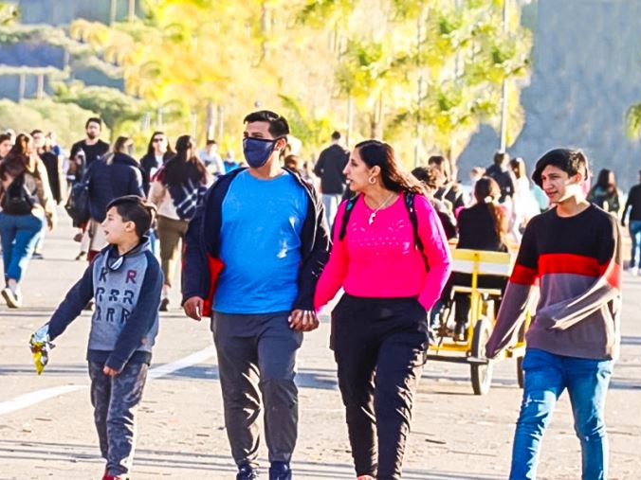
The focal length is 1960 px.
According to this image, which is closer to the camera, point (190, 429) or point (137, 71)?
point (190, 429)

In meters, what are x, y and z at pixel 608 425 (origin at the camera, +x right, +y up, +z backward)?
(1.75, -1.13, -11.94)

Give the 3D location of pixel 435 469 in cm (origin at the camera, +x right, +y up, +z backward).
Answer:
(57, -114, -978)

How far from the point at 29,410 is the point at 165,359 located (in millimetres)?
3390

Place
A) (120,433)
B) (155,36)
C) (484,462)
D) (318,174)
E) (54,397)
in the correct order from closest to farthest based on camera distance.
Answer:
(120,433)
(484,462)
(54,397)
(318,174)
(155,36)

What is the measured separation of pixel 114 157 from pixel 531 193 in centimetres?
1212

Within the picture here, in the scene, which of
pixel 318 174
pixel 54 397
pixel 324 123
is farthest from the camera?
pixel 324 123

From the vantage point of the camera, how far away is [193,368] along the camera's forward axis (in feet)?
46.0

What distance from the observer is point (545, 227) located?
822 centimetres

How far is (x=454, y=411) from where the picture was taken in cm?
1232

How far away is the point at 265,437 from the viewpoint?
8447 millimetres

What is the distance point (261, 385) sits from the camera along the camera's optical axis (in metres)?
8.42

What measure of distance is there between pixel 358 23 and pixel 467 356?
45.1 meters

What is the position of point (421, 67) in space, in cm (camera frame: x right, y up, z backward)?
(289, 495, -5617)

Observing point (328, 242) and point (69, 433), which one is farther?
point (69, 433)

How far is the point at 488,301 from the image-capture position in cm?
1423

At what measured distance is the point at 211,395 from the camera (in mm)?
12496

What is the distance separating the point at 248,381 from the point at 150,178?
11.5 meters

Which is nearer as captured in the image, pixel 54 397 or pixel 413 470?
pixel 413 470

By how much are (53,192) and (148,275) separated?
18321 millimetres

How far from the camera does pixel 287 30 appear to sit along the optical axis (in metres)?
64.6

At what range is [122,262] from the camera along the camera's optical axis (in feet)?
28.2

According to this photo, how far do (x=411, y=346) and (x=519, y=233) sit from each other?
14.5m
